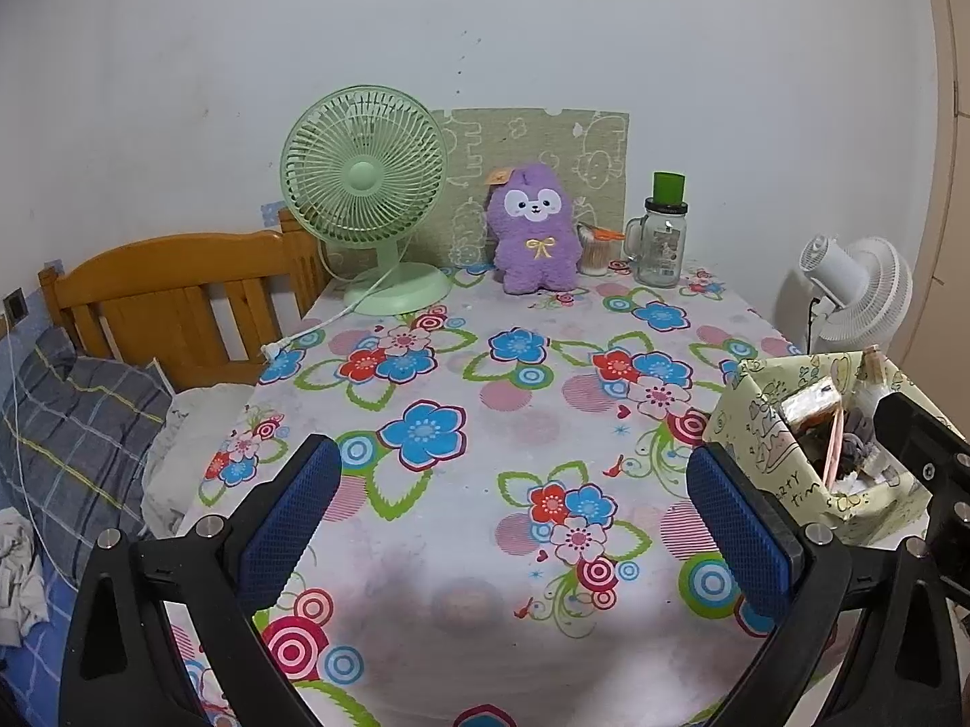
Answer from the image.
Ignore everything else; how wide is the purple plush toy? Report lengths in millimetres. ~121 mm.
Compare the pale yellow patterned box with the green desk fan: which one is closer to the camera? The pale yellow patterned box.
